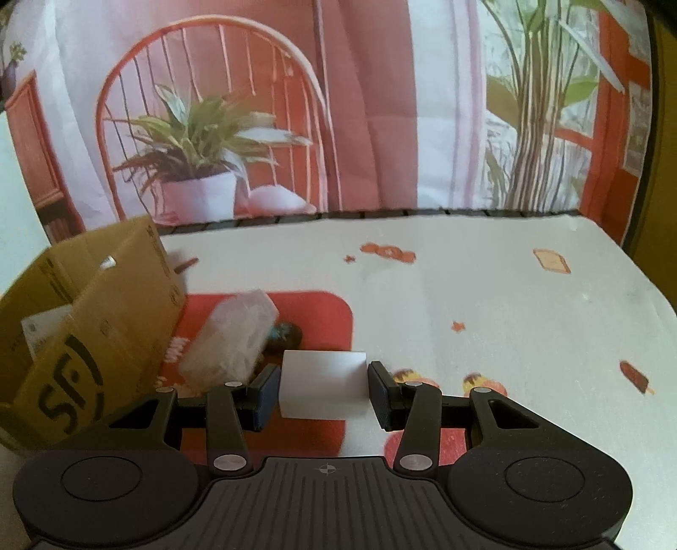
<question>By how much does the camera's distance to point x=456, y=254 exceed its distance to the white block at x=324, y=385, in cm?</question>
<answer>approx. 18.2 centimetres</answer>
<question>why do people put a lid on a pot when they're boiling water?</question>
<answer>a lid traps the heat so the water boils faster.</answer>
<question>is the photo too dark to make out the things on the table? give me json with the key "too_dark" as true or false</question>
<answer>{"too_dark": false}</answer>
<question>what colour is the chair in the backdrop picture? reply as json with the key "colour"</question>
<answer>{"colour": "orange-red"}</answer>
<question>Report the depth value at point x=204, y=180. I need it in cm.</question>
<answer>approx. 44.3 centimetres</answer>
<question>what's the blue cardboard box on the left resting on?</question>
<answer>the cardboard box is actually brown, and it's resting on the white tabletop.</answer>
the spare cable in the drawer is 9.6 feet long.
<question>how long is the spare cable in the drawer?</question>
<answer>the spare cable is 9.6 feet long.</answer>
